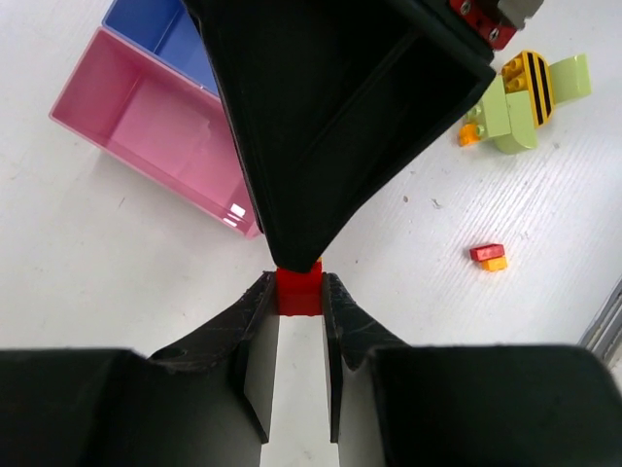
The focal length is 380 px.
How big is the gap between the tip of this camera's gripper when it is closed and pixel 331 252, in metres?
0.193

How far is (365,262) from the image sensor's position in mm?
342

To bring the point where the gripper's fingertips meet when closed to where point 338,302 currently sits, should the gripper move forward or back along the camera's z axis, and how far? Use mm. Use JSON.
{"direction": "back", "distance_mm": 40}

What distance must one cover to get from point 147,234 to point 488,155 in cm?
31.4

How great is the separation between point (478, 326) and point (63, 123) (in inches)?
14.68

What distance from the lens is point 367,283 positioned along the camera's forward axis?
343 millimetres

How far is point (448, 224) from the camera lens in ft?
1.119

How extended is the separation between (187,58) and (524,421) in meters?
0.366

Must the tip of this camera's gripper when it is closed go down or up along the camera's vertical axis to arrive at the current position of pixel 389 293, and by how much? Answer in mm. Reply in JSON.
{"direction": "down", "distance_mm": 33}

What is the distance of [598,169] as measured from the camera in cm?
33.9

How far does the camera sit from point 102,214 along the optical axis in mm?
338

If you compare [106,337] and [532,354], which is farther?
[106,337]

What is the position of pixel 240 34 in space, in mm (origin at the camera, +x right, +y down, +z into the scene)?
(-15, -43, 79)

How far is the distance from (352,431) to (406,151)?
8.3 cm

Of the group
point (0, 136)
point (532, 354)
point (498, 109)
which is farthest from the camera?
point (0, 136)

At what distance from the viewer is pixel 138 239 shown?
339mm

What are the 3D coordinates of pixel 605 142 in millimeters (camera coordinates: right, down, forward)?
(263, -87, 338)

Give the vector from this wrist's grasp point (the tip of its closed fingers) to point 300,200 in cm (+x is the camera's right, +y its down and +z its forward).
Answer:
(0.2, -2.7, -4.1)

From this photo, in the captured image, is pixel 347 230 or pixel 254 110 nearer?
pixel 254 110

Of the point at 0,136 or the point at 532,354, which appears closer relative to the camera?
the point at 532,354

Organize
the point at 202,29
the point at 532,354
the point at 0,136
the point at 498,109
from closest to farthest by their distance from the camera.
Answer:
the point at 532,354 → the point at 202,29 → the point at 498,109 → the point at 0,136

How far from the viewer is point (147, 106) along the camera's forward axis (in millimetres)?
330

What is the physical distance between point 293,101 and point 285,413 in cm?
31.9

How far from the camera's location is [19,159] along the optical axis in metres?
0.335

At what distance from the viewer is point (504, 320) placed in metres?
0.346

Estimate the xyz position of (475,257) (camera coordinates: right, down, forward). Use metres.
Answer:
(0.143, 0.016, 0.335)
